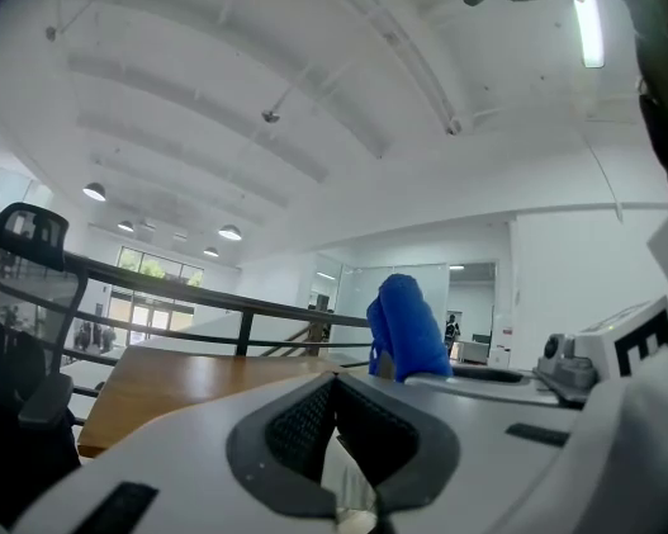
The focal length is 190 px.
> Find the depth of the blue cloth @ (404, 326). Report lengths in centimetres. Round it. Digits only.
13
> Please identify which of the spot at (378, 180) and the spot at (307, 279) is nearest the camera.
spot at (378, 180)
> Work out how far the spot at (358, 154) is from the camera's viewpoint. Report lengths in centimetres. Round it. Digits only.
300
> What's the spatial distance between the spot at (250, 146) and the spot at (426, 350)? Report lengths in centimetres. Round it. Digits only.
398
